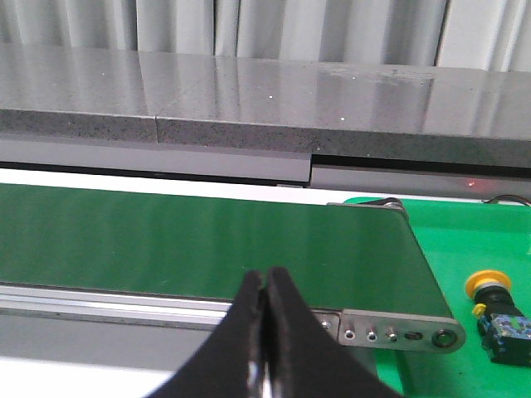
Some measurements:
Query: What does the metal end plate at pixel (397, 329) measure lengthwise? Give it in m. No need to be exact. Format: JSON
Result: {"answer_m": 0.08}
